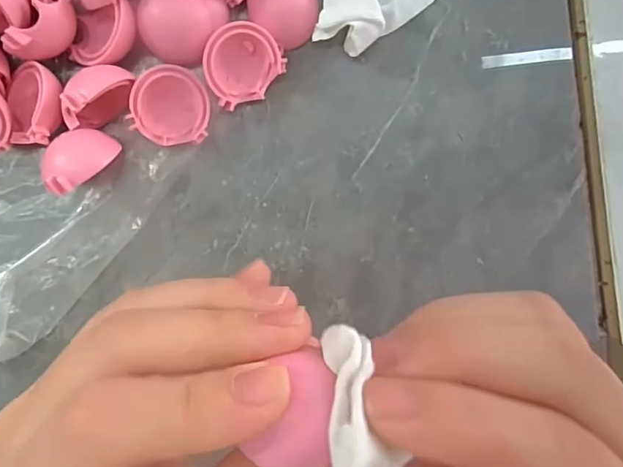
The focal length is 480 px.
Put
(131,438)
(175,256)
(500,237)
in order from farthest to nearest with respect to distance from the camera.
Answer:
(500,237), (175,256), (131,438)

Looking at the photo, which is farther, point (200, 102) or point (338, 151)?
point (338, 151)

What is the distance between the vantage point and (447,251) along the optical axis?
0.22 metres

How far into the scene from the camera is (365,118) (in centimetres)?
20.2

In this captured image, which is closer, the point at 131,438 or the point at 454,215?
the point at 131,438

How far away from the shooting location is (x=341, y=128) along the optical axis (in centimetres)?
20.1

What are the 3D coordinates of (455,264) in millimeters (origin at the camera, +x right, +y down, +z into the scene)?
(62, 13, 217)

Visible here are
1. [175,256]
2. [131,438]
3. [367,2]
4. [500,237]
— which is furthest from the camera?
[500,237]

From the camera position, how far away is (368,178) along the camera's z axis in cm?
20.6

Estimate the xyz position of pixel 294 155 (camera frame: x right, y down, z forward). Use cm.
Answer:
(-0.7, -3.3, 19.9)

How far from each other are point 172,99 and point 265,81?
3.7 centimetres

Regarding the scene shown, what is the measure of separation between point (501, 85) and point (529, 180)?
42 millimetres

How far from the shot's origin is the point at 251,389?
0.10 meters

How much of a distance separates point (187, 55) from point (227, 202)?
0.06 metres

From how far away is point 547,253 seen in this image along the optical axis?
0.22 metres

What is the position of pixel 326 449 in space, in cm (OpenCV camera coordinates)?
(0.3, 4.6, 10.9)

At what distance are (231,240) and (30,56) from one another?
100 millimetres

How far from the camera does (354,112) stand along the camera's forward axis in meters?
0.20

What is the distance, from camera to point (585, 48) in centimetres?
21.3

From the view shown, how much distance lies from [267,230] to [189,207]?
0.111 feet

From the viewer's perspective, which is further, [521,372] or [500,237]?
[500,237]

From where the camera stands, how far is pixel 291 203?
0.20m

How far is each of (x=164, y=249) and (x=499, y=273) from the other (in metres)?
0.14
